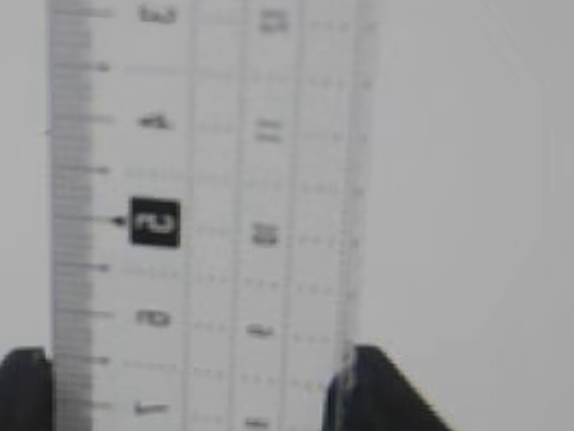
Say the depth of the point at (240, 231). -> 10.9 centimeters
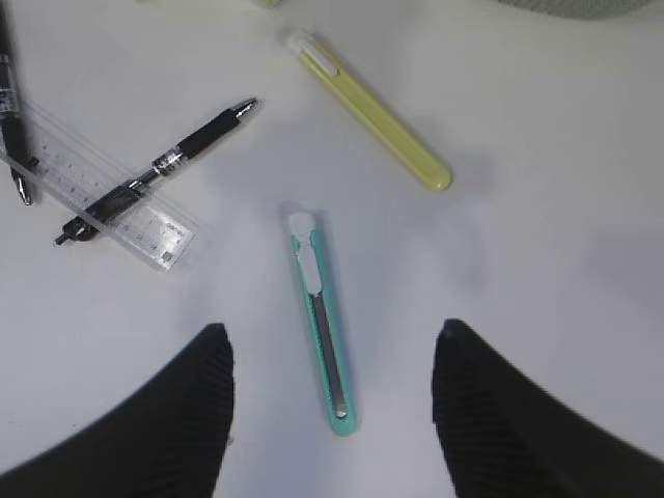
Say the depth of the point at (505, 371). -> 9.3 centimeters
